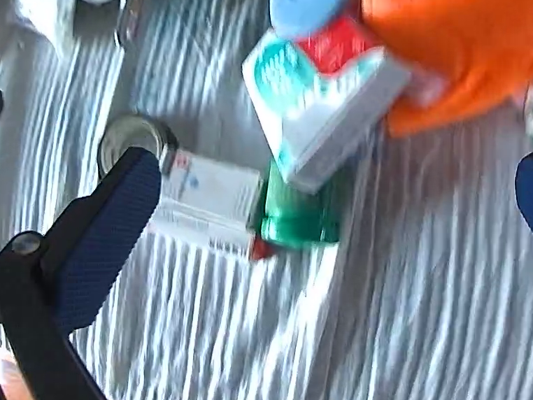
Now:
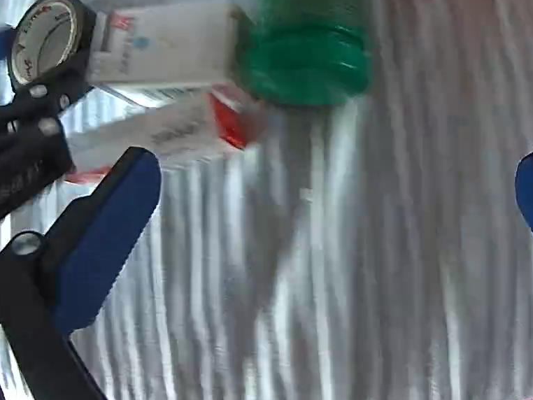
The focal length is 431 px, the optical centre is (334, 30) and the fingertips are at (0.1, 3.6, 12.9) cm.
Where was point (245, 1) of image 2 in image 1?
[272, 182]
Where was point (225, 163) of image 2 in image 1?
[253, 263]
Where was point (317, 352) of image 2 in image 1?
[286, 387]
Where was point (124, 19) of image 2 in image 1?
[184, 160]
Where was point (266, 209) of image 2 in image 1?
[273, 299]
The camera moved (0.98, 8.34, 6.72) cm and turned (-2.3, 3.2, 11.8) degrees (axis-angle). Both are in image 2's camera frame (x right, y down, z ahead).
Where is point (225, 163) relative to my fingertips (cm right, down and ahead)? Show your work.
In image 1: (253, 263)
Lens distortion: too large to triangulate
Depth ≈ 15.3 cm
Right of the camera ≈ -4.1 cm
Down from the camera ≈ 5.0 cm
Offset = (right, down, depth) − fingertips = (-4.1, 5.0, 15.3) − (0.1, 3.6, 12.9) = (-4.2, 1.4, 2.4) cm
Is that point where the fingertips would close? no
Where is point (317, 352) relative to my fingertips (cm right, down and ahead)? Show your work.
In image 1: (286, 387)
Lens distortion: too large to triangulate
Depth ≈ 11.8 cm
Right of the camera ≈ -0.6 cm
Down from the camera ≈ 11.1 cm
Offset = (right, down, depth) − fingertips = (-0.6, 11.1, 11.8) − (0.1, 3.6, 12.9) = (-0.7, 7.5, -1.1) cm
Is that point where the fingertips would close? no
